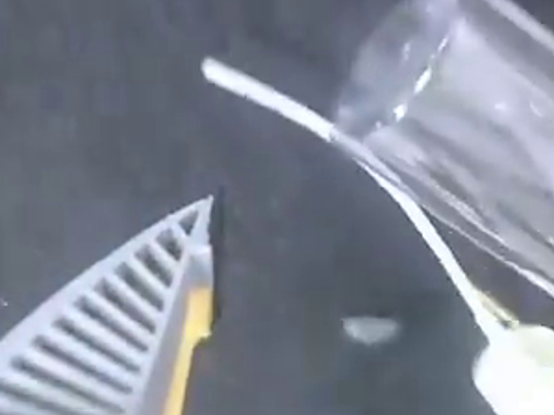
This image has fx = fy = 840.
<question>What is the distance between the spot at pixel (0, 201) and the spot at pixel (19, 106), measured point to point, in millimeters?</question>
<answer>Around 24 millimetres</answer>
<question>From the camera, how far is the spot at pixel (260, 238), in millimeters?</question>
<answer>Around 199 millimetres</answer>
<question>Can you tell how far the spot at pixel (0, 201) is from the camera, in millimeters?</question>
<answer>Around 197 millimetres</answer>
